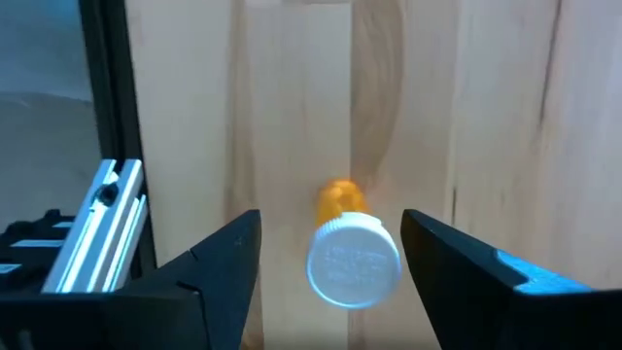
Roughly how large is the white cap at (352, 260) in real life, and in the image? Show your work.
Real span ≈ 2.4 cm
Edges: (310, 282), (393, 241)
Apparent span = sqrt((393 - 310)^2 + (282 - 241)^2) = 93 px
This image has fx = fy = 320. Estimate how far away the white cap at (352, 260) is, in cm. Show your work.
Distance = focal length * real span / apparent span = 320 * 2.4 / 93 = 8.3 cm
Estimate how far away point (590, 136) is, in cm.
12.9
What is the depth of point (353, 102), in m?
0.132
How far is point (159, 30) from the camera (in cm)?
13.2
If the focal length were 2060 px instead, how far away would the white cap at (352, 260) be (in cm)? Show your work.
Distance = focal length * real span / apparent span = 2060 * 2.4 / 93 = 53.2 cm
